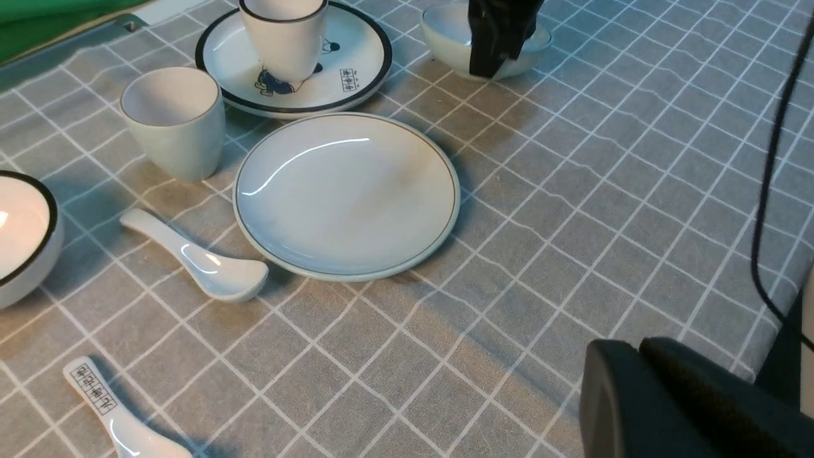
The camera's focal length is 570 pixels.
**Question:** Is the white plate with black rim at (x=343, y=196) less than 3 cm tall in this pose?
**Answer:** Yes

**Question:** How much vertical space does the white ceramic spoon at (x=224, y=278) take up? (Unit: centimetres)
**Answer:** It stands 2.1 cm high.

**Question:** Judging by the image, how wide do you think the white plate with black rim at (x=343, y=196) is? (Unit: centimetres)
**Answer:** The white plate with black rim at (x=343, y=196): about 18.1 cm.

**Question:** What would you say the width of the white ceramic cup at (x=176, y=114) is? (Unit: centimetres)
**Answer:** 6.8 cm or so.

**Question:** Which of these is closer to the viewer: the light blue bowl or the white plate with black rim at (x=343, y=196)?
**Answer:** That's the white plate with black rim.

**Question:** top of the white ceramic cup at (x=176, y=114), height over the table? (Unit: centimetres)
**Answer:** Its top is 7.5 cm up.

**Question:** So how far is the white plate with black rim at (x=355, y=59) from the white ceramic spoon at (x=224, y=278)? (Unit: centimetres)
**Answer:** I get 28.4 cm.

